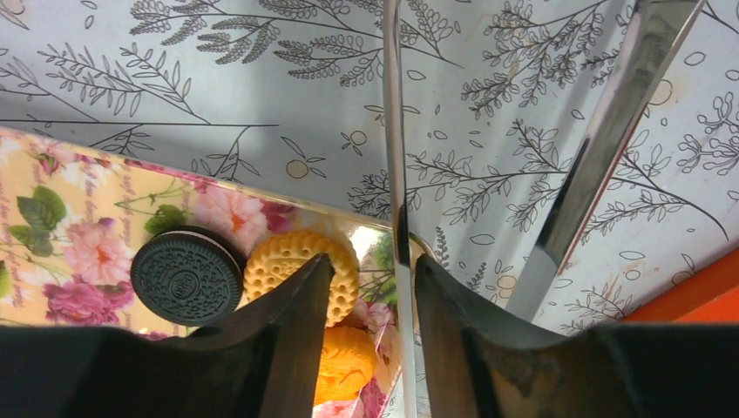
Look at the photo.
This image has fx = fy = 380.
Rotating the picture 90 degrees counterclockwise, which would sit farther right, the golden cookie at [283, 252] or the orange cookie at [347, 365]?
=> the orange cookie
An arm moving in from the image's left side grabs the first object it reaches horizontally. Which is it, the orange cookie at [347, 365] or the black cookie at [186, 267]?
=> the black cookie
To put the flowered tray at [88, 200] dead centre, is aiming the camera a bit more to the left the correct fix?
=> yes
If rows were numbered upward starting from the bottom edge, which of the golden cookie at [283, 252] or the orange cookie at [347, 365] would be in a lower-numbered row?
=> the orange cookie
